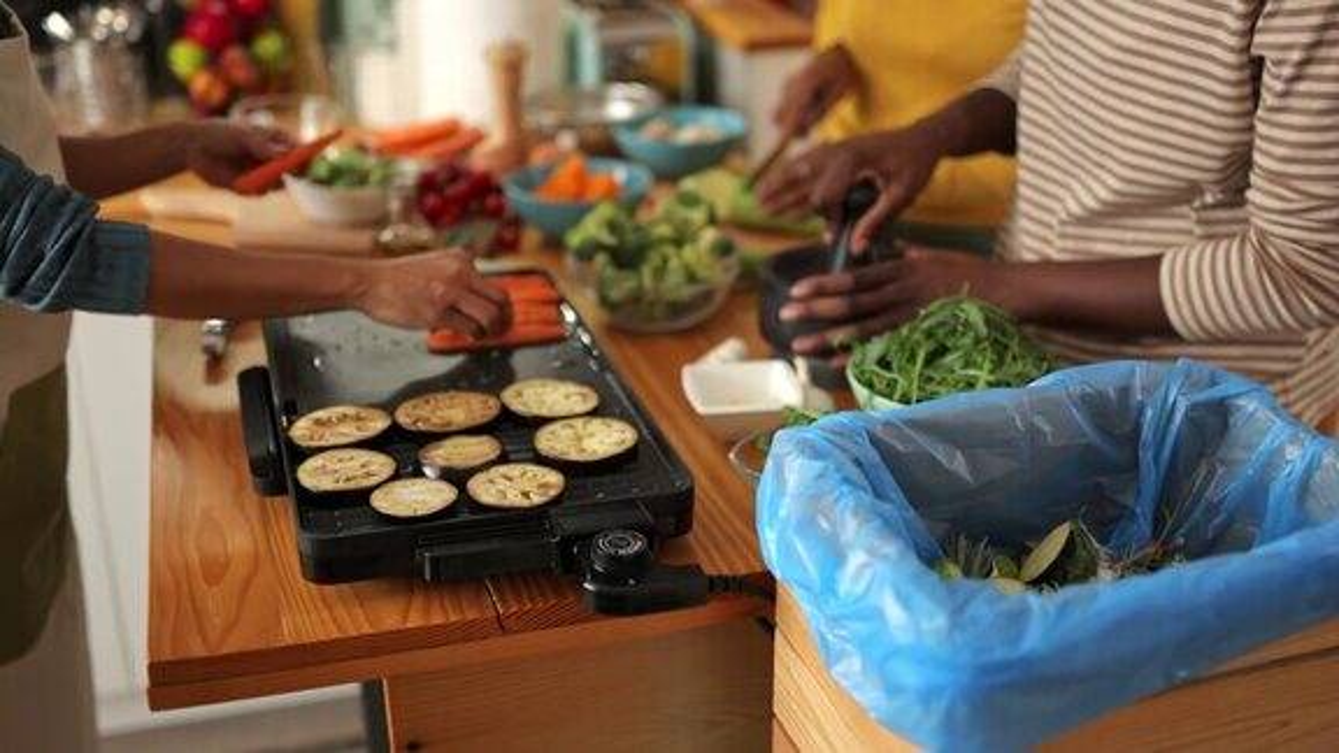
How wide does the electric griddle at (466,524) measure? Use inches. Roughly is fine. Approximately 9 inches.
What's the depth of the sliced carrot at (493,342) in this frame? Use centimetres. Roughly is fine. Approximately 194 centimetres.
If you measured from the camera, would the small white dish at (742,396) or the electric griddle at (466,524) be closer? The electric griddle.
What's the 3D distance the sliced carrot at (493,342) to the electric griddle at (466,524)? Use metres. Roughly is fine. Approximately 0.35 metres.
